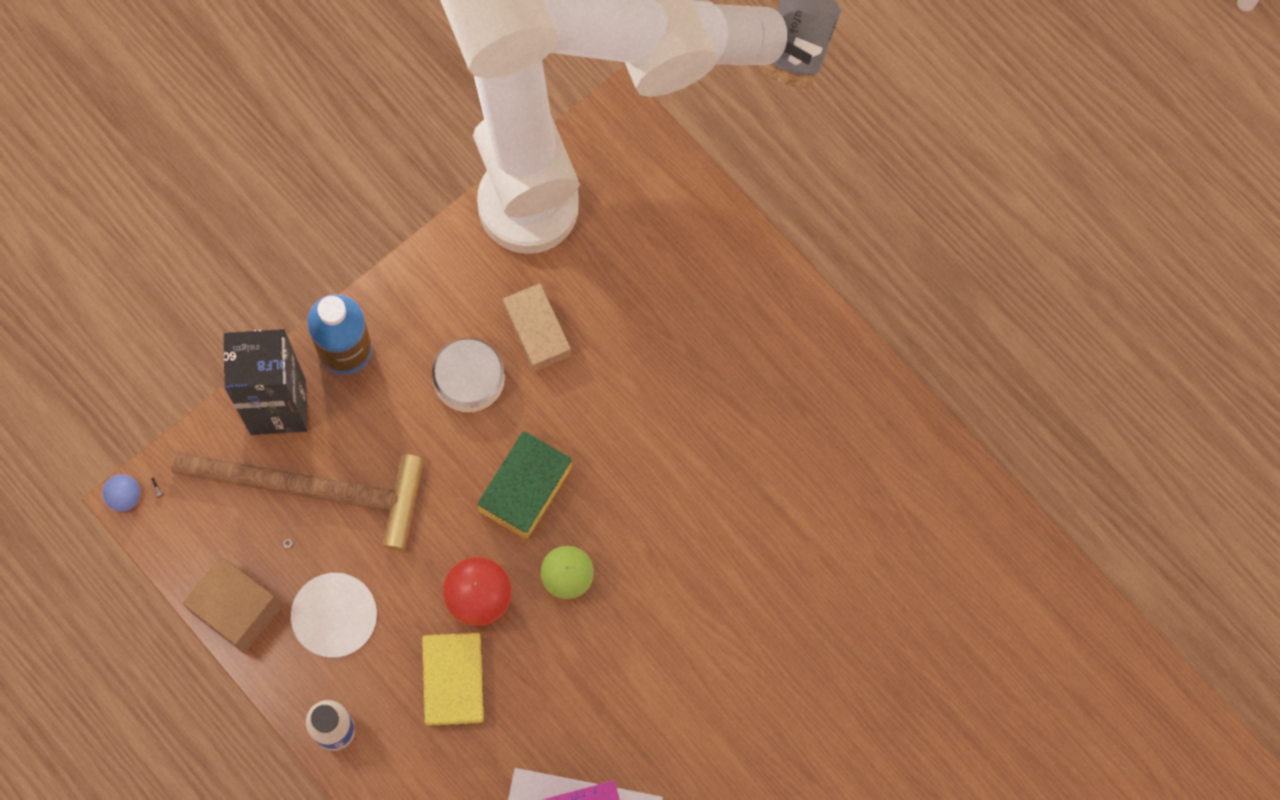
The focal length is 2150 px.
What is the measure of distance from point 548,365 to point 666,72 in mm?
462

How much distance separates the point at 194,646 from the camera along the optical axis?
310.8 centimetres

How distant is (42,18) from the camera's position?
11.035ft

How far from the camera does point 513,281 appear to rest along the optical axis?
8.543ft

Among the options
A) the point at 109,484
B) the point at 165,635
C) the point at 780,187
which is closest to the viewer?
the point at 109,484

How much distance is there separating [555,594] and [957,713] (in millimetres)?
485

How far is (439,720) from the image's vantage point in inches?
95.84

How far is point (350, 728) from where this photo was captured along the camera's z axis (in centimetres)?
240.3

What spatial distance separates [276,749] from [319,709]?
2.492ft

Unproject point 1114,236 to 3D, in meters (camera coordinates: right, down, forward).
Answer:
(0.735, -0.253, 3.327)

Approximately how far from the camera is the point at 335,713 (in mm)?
2350

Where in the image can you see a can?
[468,374]

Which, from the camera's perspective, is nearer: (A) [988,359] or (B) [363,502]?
(B) [363,502]

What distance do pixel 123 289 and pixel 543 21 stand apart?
1.40 metres

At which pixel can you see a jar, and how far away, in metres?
(809, 29), 2.413 metres

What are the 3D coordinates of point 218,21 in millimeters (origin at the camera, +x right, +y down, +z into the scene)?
(-662, -595, 3372)

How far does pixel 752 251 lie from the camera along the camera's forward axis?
262.5 centimetres

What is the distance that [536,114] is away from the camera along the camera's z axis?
89.71 inches

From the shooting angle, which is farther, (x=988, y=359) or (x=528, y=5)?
(x=988, y=359)
